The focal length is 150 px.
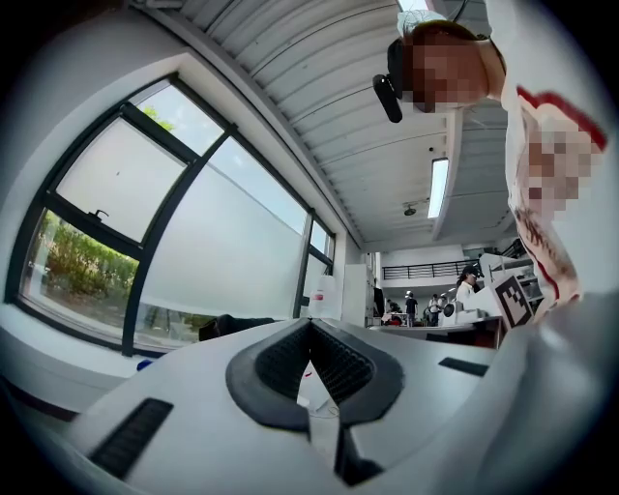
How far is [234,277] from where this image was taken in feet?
4.21

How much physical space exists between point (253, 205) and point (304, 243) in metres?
0.97

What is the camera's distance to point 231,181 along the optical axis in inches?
52.81

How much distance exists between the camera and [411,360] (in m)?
0.05

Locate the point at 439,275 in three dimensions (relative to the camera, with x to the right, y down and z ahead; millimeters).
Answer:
(6263, 1400, 5554)

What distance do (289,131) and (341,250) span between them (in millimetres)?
2284

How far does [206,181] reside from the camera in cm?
111.5

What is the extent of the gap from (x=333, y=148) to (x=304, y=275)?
1812 mm

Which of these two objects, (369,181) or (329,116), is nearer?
(329,116)

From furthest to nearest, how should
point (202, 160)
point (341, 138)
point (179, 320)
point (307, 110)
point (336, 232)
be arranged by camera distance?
point (336, 232)
point (341, 138)
point (307, 110)
point (202, 160)
point (179, 320)

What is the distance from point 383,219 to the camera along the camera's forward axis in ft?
9.80

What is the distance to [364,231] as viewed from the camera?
3555mm

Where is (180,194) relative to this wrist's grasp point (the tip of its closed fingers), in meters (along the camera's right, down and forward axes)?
(-0.974, -0.440, 0.753)

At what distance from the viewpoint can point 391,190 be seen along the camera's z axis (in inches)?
87.62

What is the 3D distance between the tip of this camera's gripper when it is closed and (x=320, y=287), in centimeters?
138.8

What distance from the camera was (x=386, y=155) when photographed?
167.3 centimetres

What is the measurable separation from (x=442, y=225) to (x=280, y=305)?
3.60 metres

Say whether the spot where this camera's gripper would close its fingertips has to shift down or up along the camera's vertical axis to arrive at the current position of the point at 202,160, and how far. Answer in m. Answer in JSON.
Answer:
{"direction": "up", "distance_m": 0.796}

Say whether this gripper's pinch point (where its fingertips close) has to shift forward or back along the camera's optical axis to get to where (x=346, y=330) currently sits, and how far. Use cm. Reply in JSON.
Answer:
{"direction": "back", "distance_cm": 2.4}

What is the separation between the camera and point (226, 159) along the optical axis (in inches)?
50.76

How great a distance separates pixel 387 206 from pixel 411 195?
1.633 feet

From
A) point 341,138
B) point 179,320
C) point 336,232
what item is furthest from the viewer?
point 336,232

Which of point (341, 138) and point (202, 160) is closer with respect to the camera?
point (202, 160)

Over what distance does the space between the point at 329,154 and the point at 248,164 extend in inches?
43.63

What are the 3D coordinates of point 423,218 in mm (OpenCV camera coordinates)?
(2466, -580, 2655)

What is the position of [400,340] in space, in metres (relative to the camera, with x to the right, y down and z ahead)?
(0.048, 0.049, 0.060)
